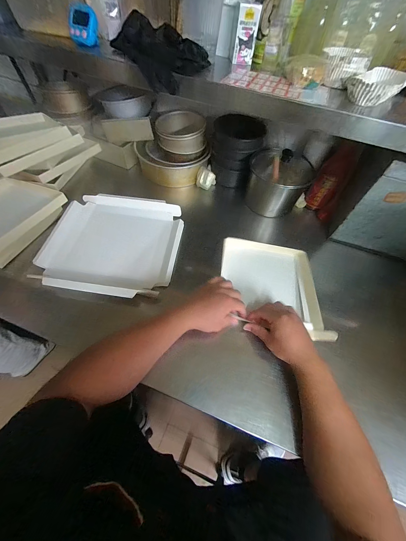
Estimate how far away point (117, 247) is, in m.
0.552
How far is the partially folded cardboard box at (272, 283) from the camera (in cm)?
53.6
